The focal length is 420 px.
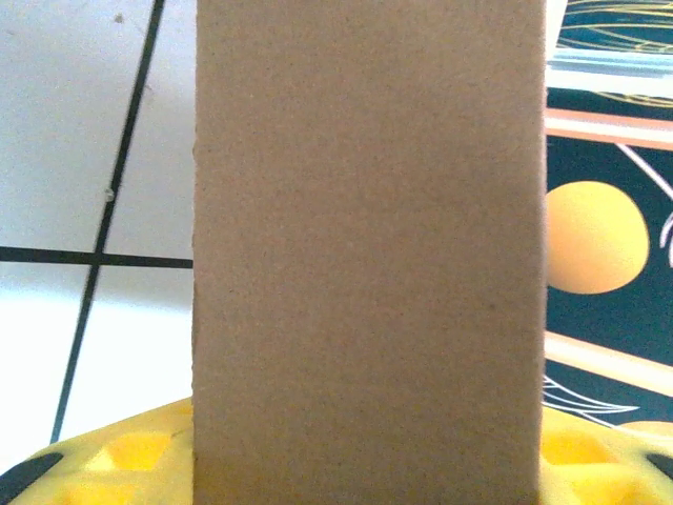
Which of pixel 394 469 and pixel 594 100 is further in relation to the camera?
pixel 594 100

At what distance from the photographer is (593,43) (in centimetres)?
60.4

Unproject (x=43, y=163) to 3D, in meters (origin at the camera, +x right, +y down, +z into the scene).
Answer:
(-0.079, -0.025, 0.112)

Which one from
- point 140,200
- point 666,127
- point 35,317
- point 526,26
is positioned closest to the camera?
point 526,26

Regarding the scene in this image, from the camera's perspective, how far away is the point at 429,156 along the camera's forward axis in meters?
0.055

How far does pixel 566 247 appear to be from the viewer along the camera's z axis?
0.656 metres

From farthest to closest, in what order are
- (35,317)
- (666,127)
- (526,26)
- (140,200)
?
(666,127) → (140,200) → (35,317) → (526,26)

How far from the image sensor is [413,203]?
0.181ft

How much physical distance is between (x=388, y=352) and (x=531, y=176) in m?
0.030

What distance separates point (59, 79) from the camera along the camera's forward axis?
0.110m

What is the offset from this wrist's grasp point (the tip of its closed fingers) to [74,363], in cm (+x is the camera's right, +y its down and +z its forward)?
(-8.7, 0.2, 4.2)

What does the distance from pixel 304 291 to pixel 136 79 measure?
0.112 m

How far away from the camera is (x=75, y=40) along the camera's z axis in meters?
0.111

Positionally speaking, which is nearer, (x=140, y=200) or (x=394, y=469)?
(x=394, y=469)

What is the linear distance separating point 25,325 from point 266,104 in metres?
0.109

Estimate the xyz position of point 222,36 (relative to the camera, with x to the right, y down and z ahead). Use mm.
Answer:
(-16, -30, 57)

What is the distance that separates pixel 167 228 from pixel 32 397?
6.9 cm

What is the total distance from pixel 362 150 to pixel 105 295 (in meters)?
0.121

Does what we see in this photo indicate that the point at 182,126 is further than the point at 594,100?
No

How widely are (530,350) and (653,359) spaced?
0.723 metres

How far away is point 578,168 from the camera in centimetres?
65.5

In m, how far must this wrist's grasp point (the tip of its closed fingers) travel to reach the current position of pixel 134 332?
0.100

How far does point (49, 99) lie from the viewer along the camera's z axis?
10.9 centimetres

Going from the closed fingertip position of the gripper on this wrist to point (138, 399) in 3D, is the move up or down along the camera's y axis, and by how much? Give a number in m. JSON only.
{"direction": "down", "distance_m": 0.024}

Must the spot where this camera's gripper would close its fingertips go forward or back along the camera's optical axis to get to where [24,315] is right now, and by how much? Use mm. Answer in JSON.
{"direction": "forward", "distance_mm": 24}

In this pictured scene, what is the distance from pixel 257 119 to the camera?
0.057 metres

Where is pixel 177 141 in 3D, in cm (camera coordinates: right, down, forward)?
(-5.8, -4.2, 15.2)
